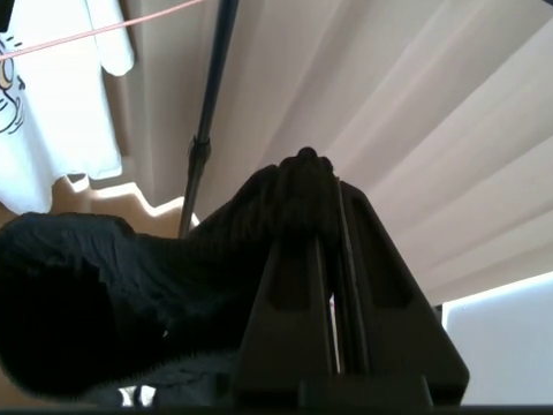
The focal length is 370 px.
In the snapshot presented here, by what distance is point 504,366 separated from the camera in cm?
108.9

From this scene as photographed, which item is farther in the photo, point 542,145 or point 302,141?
point 302,141

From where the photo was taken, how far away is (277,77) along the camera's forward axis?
77.0 centimetres

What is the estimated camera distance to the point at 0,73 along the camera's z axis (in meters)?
0.610

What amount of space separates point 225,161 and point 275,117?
7.56 inches

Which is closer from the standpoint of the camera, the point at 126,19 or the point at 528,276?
the point at 126,19

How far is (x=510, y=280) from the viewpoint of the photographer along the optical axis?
115.3 centimetres

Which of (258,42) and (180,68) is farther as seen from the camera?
(180,68)

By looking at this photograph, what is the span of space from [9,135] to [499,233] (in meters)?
1.124

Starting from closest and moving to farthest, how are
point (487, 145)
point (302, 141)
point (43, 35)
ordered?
point (43, 35) → point (487, 145) → point (302, 141)

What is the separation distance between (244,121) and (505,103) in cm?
52.4

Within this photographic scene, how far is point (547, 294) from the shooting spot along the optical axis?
1.030 meters

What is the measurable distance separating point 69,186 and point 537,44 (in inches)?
53.50

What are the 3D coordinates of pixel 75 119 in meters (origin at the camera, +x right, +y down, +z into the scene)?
(-0.416, -0.183, 0.807)

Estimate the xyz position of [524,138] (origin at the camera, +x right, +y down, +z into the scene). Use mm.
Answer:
(471, -130, 681)

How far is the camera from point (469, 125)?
0.689 m

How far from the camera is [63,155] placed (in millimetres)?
913

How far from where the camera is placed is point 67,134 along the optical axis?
842 mm

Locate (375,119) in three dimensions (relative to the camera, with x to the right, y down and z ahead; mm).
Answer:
(206, -181, 766)

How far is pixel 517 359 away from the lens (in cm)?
104.9

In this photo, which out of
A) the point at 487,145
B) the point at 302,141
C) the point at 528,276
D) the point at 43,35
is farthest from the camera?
the point at 528,276

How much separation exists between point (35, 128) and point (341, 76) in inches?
24.03

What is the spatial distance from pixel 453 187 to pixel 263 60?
0.521 m
